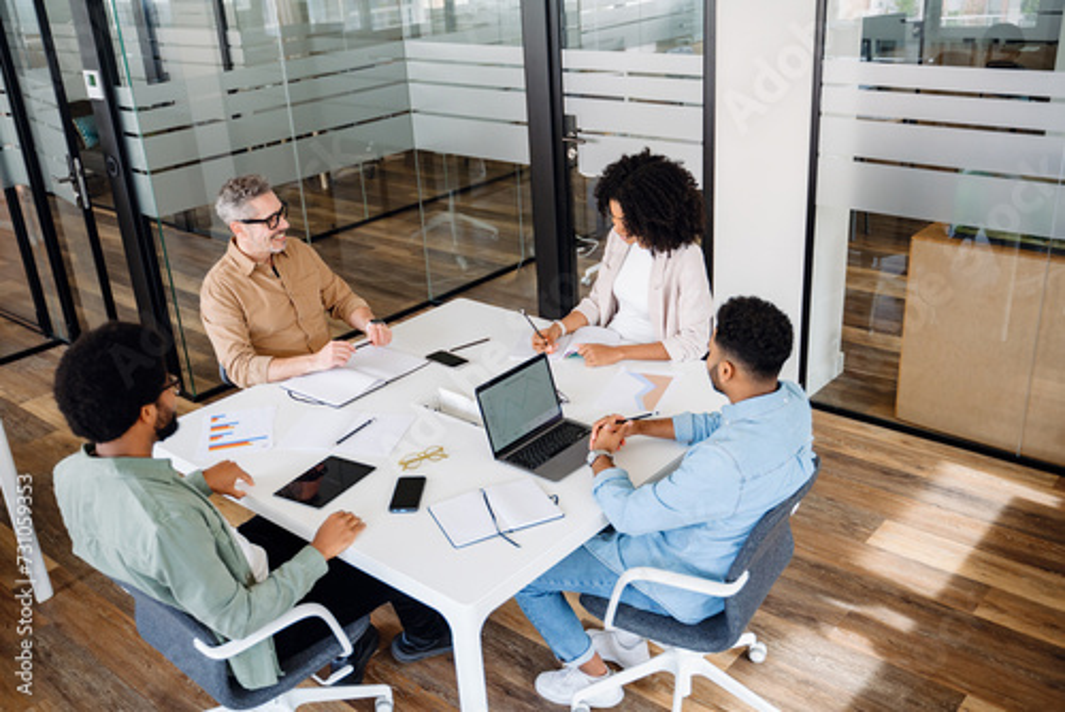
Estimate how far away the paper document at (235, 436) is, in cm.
281.8
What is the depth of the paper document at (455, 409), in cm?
293.0
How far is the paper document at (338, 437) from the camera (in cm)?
277.7
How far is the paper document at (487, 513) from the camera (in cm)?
235.8
